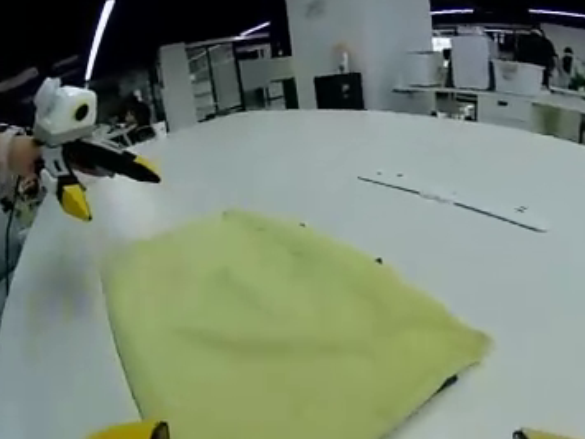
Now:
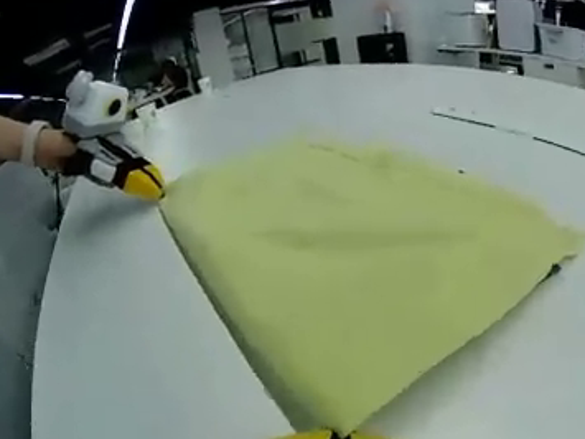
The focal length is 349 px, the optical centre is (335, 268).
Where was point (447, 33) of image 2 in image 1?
[403, 73]
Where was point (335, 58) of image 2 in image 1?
[293, 98]
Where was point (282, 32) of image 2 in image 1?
[246, 68]
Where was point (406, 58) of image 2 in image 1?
[361, 100]
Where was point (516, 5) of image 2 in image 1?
[472, 43]
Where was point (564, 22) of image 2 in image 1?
[519, 57]
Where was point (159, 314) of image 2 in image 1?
[87, 396]
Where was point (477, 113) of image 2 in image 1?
[406, 174]
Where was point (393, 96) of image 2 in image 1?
[330, 154]
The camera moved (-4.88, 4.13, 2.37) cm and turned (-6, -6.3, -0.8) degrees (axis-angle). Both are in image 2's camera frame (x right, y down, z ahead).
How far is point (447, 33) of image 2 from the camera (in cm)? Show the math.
Match in image 1: (403, 73)
Lens distortion: too large to triangulate
Depth by eye ≈ 216.2 cm
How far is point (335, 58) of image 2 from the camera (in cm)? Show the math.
Match in image 1: (293, 98)
Lens distortion: too large to triangulate
Depth by eye ≈ 308.3 cm
